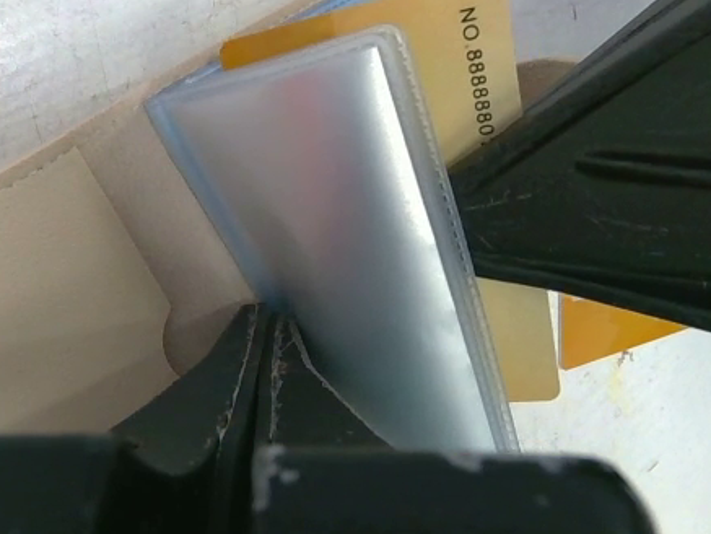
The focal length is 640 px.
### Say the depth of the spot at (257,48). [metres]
0.115 metres, roughly.

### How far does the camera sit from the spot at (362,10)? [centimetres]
11.0 centimetres, roughly.

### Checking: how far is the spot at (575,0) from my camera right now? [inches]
About 7.6 inches from the camera.

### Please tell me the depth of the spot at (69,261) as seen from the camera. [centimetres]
It's roughly 12.6 centimetres from the lens.

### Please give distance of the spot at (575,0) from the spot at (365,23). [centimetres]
I'd say 11.1 centimetres.

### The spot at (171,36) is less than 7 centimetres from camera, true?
no

